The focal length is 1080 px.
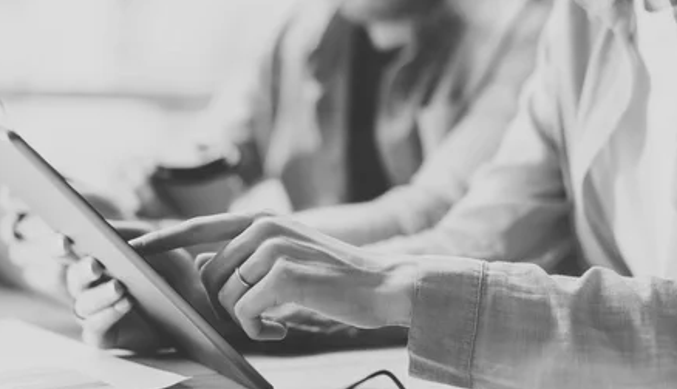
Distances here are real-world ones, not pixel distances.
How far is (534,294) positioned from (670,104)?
1.64ft

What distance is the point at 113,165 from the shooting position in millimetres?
2019

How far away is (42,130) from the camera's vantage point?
6.89ft

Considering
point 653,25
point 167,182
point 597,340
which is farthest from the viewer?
point 167,182

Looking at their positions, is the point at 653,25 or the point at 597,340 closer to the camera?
the point at 597,340

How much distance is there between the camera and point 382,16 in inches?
78.4

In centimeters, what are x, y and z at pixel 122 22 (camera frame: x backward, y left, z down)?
(-216, 43, -35)

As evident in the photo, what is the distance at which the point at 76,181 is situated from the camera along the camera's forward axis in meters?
1.50

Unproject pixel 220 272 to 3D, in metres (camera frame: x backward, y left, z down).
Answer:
(-0.87, 0.09, 0.06)

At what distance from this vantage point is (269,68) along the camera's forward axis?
208 centimetres

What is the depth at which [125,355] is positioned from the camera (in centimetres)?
101

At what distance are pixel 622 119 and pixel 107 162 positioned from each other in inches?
44.9

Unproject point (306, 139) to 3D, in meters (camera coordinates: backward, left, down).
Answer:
(-2.06, 0.06, -0.10)

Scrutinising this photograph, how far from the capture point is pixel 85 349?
103 cm

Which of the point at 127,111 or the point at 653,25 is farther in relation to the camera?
the point at 127,111

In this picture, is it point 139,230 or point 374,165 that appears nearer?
point 139,230

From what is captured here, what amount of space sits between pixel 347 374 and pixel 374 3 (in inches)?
45.0

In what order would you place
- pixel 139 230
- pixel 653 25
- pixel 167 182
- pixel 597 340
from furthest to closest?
pixel 167 182 → pixel 653 25 → pixel 139 230 → pixel 597 340

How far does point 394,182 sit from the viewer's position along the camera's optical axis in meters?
2.00

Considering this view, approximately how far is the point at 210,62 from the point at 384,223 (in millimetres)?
882

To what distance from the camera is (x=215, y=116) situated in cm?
207

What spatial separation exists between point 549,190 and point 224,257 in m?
0.59

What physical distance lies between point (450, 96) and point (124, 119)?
0.68 m
